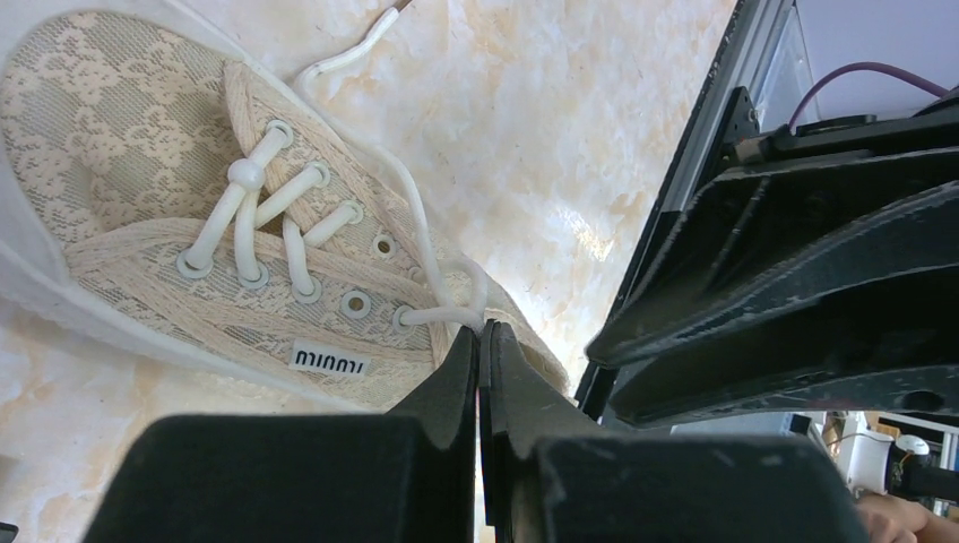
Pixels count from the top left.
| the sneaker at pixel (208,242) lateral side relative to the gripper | left |
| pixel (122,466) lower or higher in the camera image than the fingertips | lower |
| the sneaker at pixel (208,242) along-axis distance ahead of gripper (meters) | 0.011 |
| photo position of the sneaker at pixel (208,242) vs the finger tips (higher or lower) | higher |
